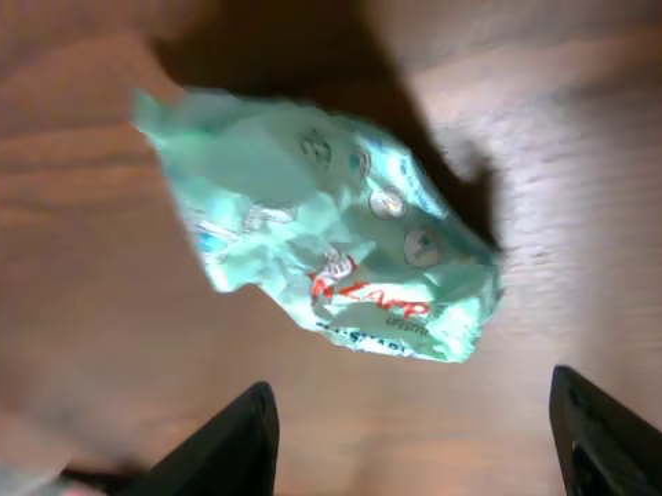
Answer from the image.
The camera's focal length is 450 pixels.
Input: What advance is still needed to bring the fingertips level with the packet?
(a) 8 mm (b) 30 mm (c) 16 mm (d) 58 mm
Output: b
Input: Is moving up or moving down in the wrist cam view what aims the gripper at the packet?
(a) up (b) down
Output: a
Input: Sideways, where's the packet compared to the fingertips?
Output: Left 19 mm
